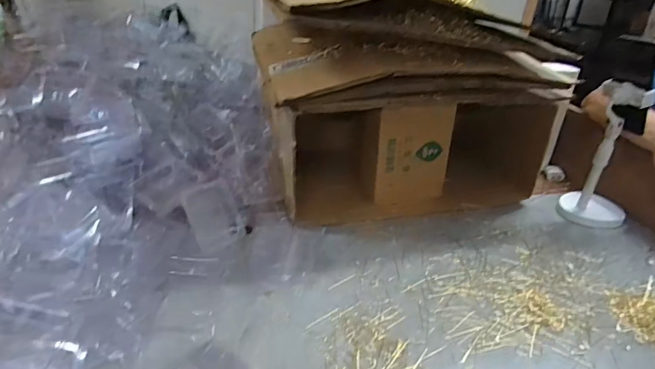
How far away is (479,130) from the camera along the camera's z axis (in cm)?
97.1

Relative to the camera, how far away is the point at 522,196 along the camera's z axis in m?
0.90

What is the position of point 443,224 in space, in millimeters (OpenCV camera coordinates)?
(217, 75, 800)

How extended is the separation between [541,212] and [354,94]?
51.5 centimetres

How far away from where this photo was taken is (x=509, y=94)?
2.412 feet

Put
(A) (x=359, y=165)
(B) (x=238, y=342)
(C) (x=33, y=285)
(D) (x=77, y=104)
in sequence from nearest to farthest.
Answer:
(C) (x=33, y=285), (B) (x=238, y=342), (D) (x=77, y=104), (A) (x=359, y=165)

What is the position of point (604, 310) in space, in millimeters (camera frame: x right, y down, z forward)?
(407, 184, 621)

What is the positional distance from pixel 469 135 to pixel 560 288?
43.8 centimetres

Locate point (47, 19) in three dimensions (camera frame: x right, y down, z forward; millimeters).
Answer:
(-423, -250, 679)

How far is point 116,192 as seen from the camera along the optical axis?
603 millimetres

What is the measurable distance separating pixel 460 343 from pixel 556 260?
29.8cm

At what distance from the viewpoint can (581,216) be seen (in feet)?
2.77

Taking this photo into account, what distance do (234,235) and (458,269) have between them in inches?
13.83

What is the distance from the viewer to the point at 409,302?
1.979ft

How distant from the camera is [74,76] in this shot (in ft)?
1.93

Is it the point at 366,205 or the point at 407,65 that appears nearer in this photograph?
the point at 407,65

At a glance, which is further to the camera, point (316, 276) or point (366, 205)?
point (366, 205)

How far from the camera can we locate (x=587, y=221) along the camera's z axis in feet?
2.78

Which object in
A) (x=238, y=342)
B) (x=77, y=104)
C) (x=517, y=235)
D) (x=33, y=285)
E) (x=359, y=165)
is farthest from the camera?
(x=359, y=165)

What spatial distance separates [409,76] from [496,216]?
0.37 meters

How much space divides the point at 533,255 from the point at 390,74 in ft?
1.30

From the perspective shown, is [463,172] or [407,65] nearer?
[407,65]

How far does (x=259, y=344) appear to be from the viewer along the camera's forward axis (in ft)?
1.72
